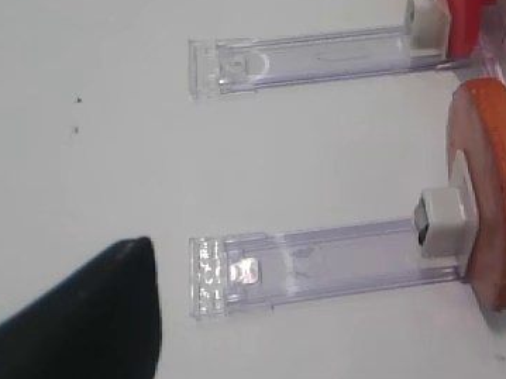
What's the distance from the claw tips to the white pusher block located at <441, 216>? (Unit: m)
The white pusher block located at <441, 216> is 0.178 metres away.

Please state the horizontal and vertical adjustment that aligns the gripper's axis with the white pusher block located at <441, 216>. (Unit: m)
The in-plane displacement from the gripper axis to the white pusher block located at <441, 216> amounts to 0.037 metres right and 0.081 metres down.

